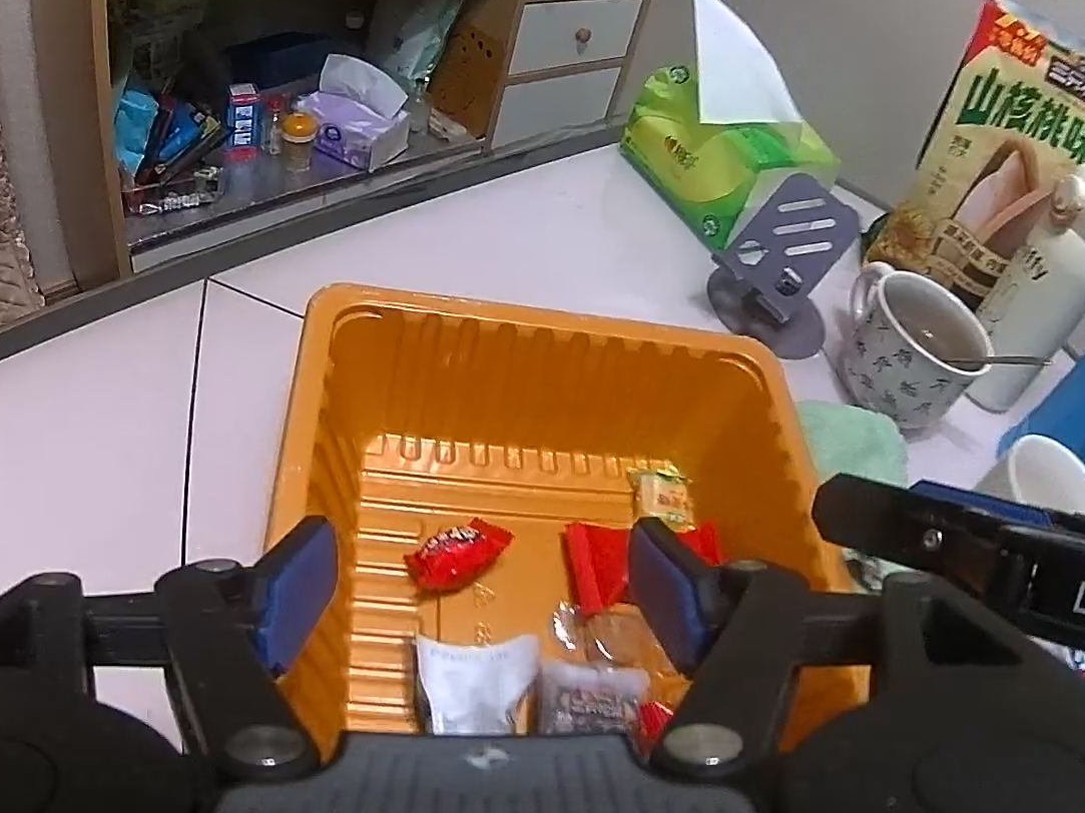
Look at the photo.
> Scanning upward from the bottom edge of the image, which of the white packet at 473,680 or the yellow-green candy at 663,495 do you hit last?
the yellow-green candy
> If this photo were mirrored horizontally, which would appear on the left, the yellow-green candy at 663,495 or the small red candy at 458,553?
the yellow-green candy
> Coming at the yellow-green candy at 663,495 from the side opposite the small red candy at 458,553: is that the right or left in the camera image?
right
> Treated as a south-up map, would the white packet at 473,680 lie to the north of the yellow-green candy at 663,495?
yes
